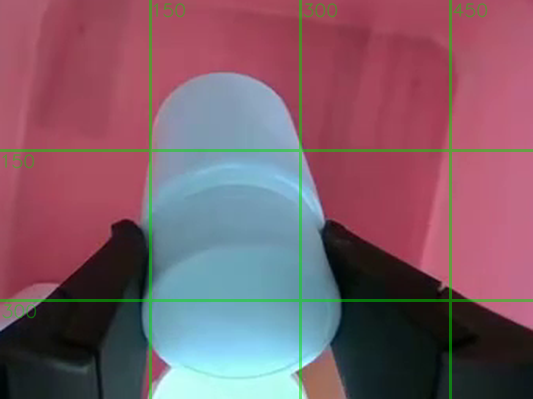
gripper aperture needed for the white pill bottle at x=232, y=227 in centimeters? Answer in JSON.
{"result_cm": 3.5}

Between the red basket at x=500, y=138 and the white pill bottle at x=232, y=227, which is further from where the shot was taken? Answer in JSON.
{"result": "red basket"}

